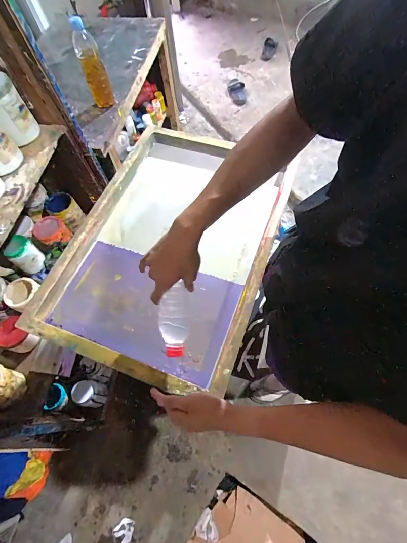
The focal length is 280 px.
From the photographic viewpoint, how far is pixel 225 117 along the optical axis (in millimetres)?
2206

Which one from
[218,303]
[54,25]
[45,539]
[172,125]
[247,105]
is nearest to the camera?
[218,303]

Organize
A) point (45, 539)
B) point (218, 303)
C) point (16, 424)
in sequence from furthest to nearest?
point (45, 539) → point (16, 424) → point (218, 303)

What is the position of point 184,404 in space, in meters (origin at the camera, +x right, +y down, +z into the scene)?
(-0.031, 0.216, 0.458)

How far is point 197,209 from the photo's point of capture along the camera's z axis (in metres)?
0.403

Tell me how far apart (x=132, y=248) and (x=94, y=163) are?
0.404 meters

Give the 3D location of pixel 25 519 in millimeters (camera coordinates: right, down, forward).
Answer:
(-756, 1056, 1197)

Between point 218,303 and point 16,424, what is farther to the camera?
point 16,424

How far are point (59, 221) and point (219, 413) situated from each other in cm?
93.9

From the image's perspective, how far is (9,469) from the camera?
1.250 meters

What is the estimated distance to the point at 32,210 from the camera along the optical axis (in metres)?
1.079

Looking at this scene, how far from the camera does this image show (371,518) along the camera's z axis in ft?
3.569

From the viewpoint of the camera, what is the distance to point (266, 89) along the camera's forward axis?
7.632 feet

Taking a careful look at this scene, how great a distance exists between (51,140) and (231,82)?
2.151 meters

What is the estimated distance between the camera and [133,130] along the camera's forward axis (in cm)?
143.5

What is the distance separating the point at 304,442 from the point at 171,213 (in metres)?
0.591

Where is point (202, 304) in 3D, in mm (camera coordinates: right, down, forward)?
(-3, 73, 632)

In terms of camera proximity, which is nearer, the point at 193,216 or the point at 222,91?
the point at 193,216

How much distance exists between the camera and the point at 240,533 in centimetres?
116.6

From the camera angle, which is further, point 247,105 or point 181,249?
point 247,105

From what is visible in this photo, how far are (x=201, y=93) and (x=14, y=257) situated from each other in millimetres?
2170

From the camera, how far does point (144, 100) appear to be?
1504 mm

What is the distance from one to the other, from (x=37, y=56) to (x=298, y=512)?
5.634 ft
